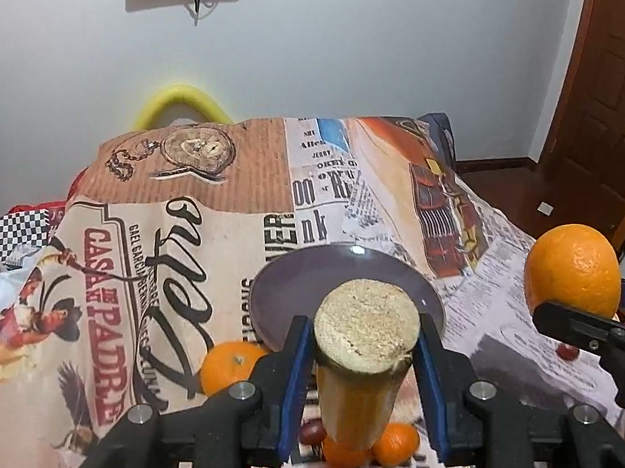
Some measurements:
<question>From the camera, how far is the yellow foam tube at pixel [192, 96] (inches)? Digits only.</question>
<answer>42</answer>
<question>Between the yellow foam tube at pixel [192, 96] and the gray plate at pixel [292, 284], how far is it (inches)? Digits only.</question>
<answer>41</answer>
